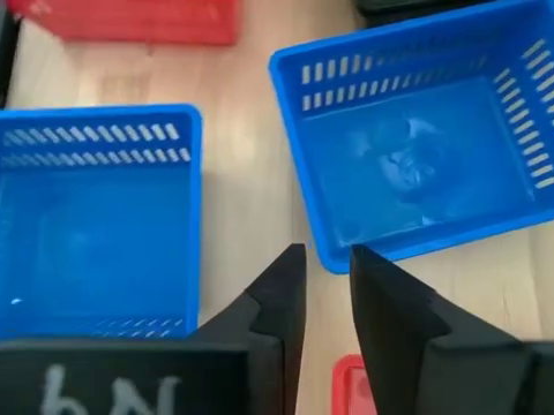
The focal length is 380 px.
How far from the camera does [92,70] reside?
250 mm

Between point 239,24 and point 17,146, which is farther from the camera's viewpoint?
point 239,24

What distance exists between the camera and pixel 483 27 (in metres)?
0.188

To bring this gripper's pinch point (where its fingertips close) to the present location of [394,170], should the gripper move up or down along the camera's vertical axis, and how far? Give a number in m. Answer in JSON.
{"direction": "up", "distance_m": 0.042}

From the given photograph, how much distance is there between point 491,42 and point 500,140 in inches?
2.29

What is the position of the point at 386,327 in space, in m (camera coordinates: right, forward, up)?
(0.023, 0.078, -0.026)

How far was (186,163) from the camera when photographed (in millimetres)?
224

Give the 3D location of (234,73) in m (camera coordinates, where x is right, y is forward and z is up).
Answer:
(-0.027, 0.245, 0.088)

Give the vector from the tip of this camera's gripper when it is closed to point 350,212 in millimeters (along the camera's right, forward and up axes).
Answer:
(28, 110, 16)

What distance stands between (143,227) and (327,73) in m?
0.136

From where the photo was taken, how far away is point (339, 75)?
201 mm

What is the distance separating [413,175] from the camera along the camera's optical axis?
0.726ft

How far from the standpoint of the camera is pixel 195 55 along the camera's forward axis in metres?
0.249

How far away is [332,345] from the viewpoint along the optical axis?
0.662ft

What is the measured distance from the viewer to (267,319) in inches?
2.58

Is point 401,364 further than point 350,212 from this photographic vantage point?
No

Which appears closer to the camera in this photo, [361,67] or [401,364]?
[401,364]

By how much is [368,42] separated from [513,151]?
118mm

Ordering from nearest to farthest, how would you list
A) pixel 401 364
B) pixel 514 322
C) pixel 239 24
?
pixel 401 364 → pixel 514 322 → pixel 239 24

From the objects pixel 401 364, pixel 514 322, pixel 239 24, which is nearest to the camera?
pixel 401 364

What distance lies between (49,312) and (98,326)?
0.114 feet

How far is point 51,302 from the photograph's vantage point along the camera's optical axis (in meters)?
0.214

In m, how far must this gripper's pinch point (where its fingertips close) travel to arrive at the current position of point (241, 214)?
0.121

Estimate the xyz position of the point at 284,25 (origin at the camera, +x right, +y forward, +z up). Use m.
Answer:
(0.005, 0.252, 0.123)

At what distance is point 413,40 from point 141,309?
0.204 m

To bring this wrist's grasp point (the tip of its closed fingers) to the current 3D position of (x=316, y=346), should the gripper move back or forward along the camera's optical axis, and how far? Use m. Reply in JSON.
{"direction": "forward", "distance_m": 0.094}

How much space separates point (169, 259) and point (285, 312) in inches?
6.35
